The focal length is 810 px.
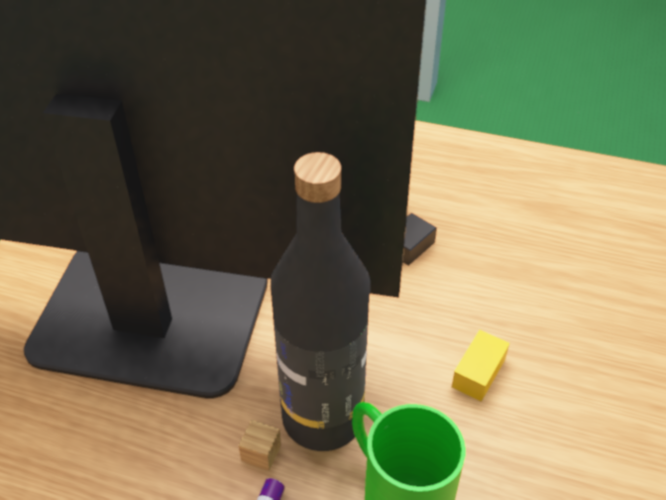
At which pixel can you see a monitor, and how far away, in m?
[141,154], 0.658 m

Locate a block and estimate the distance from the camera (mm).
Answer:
(260,444), 699 mm

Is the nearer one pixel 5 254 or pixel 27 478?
pixel 27 478

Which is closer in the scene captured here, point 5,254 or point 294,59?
point 294,59

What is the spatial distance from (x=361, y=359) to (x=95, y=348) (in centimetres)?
29.0

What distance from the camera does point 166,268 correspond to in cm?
86.3

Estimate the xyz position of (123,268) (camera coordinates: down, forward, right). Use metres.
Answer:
(0.017, 0.729, -0.191)

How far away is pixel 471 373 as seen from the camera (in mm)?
752

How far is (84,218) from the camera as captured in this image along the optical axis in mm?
689

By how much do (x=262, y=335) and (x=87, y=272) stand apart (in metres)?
0.207

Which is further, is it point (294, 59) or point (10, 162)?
point (10, 162)

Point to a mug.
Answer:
[409,452]

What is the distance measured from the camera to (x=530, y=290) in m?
0.855

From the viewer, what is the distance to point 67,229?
0.747 metres

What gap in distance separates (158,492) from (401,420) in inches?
8.91

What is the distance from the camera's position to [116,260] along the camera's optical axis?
2.372 ft

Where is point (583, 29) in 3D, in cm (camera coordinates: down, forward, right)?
(-70.7, 264.7, 80.0)

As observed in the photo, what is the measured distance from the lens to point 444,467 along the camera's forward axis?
66.6cm

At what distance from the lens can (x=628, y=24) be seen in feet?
8.740

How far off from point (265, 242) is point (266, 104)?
15.0 cm
